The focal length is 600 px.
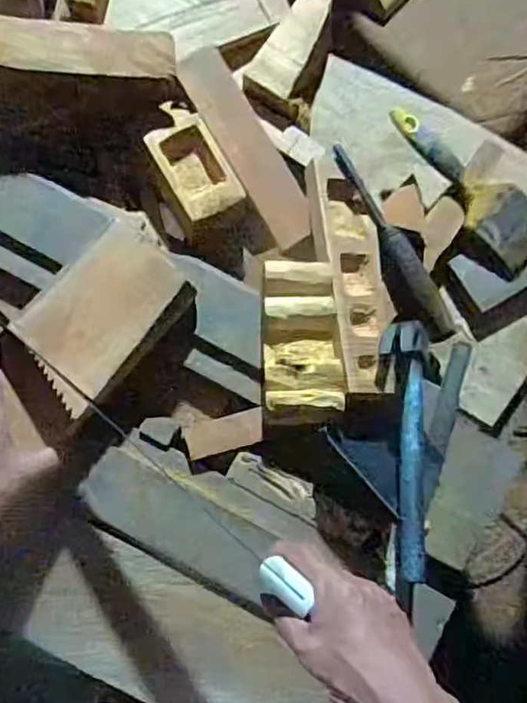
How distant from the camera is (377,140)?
0.70 metres

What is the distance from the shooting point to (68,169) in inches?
24.56

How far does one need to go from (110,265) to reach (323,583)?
0.33 metres

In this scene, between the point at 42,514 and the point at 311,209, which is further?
the point at 311,209

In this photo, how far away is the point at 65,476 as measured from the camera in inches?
21.41

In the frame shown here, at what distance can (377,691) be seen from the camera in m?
0.33

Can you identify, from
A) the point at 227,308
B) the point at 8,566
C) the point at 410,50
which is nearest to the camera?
the point at 8,566

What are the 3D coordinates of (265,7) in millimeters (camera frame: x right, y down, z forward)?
(0, -378, 709)

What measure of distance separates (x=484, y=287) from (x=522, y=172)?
135 mm

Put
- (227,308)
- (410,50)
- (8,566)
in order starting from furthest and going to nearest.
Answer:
(410,50) → (227,308) → (8,566)

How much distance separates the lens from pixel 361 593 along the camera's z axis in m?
0.37

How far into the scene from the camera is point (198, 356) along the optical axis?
59.4 cm

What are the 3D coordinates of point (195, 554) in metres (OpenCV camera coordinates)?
(-0.065, 0.194, 0.558)

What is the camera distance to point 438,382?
0.62 m

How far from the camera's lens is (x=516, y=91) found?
1.54 meters

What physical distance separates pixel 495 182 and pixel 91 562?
0.56 metres

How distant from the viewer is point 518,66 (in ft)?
5.14

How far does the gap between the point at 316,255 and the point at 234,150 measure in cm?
14.6

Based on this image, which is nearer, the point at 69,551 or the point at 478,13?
the point at 69,551

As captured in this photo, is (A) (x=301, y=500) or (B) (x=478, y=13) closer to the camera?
(A) (x=301, y=500)

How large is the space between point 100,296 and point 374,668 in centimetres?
37.4

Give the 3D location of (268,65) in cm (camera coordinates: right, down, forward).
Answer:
(0.3, -29.6, 66.2)

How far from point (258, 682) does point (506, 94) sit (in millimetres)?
1479
